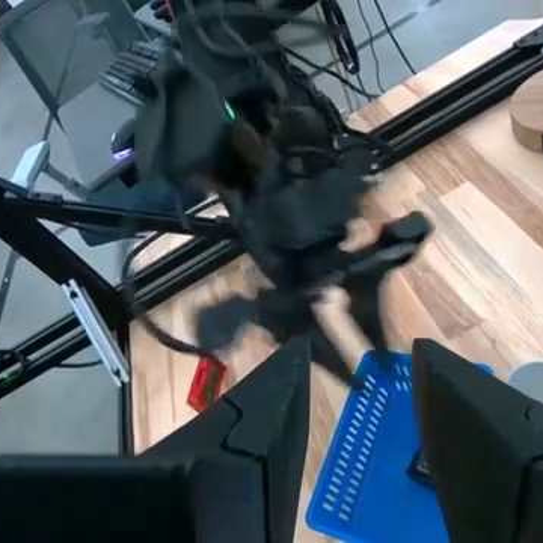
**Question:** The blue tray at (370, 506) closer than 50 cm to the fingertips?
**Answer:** yes

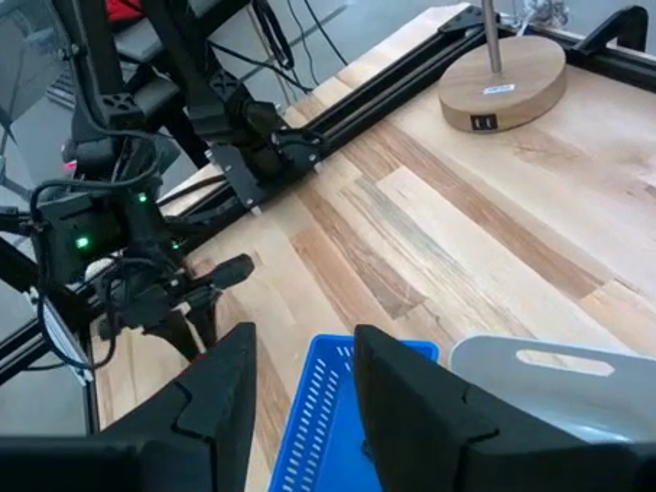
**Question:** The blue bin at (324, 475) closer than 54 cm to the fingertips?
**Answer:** yes

